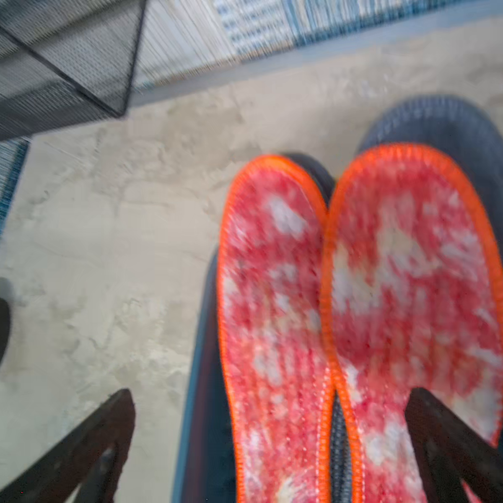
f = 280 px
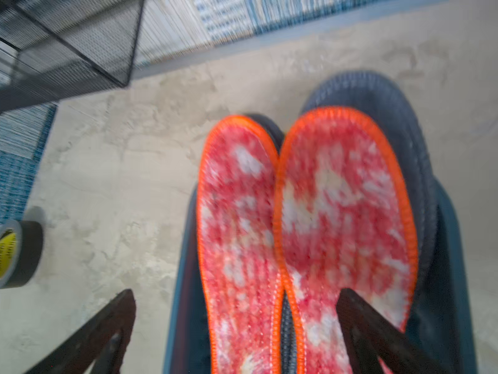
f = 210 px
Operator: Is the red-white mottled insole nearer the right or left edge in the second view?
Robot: Right
